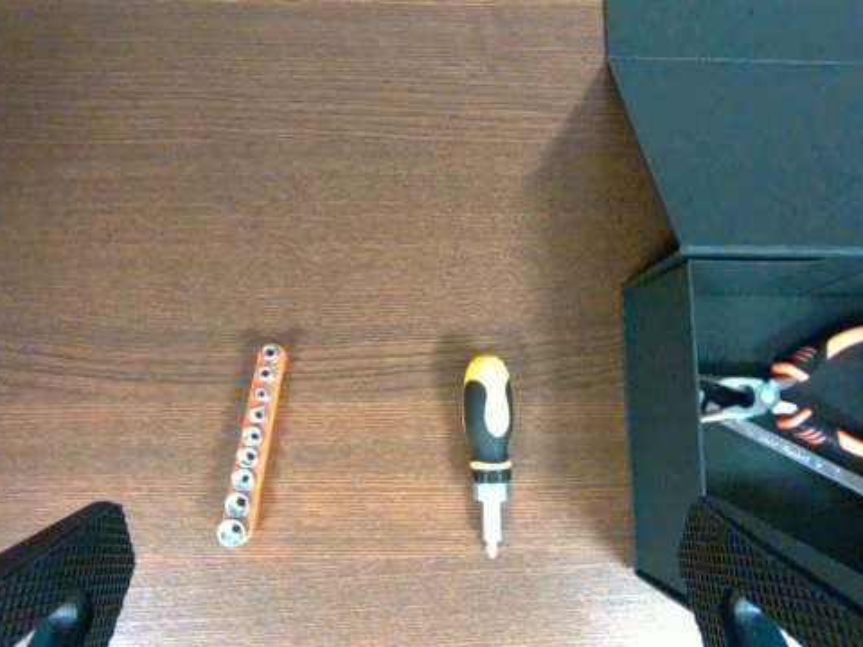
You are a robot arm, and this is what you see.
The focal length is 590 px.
Does the orange socket rail lie on the left-hand or right-hand side of the gripper?
=> left
Would you say the yellow-black screwdriver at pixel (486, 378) is less than 600 mm from the gripper's fingertips? Yes or no?
=> Yes
How much approach distance remains between the fingertips and the box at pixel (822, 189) in mm? Number only.
=> 267
Relative to the hand, does the box fall on the left or right?
=> right
